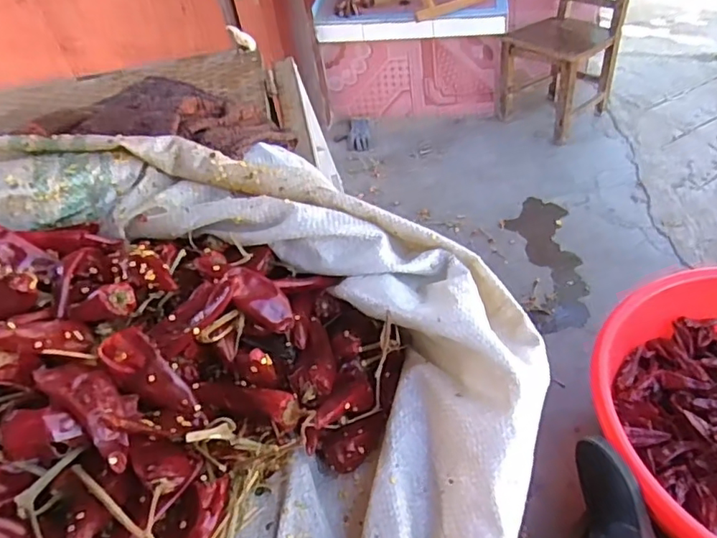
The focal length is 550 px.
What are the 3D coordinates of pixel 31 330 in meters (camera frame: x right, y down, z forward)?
(-0.199, 0.038, 0.367)

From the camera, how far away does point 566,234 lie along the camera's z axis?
1.313 meters

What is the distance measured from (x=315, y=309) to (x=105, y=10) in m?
1.392

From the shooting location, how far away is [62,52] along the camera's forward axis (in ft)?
5.269

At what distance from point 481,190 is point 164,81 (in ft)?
2.806

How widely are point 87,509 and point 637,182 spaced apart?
1.369 metres

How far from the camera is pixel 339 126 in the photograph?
1799mm

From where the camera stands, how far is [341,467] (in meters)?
0.388

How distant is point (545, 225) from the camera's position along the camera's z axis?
1.345 m

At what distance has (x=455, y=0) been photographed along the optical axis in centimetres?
144.6

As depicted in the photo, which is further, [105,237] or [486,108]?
[486,108]

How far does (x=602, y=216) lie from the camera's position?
1.317 meters

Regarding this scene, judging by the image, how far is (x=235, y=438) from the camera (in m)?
0.385

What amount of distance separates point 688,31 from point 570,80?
0.653 meters

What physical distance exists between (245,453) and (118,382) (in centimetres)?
9.5

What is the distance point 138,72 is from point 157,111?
435 mm

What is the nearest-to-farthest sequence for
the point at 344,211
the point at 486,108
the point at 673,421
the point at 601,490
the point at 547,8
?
the point at 344,211
the point at 601,490
the point at 673,421
the point at 547,8
the point at 486,108

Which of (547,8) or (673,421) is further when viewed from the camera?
(547,8)

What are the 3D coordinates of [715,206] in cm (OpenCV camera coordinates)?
(84.7, -14.8, 121.9)

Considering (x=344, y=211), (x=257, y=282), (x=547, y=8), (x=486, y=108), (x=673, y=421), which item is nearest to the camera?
(x=257, y=282)

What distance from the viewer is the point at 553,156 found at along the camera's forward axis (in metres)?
1.497

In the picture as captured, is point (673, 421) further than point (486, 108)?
No

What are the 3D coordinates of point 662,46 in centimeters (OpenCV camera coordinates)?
(97.1, -71.1, 165.0)
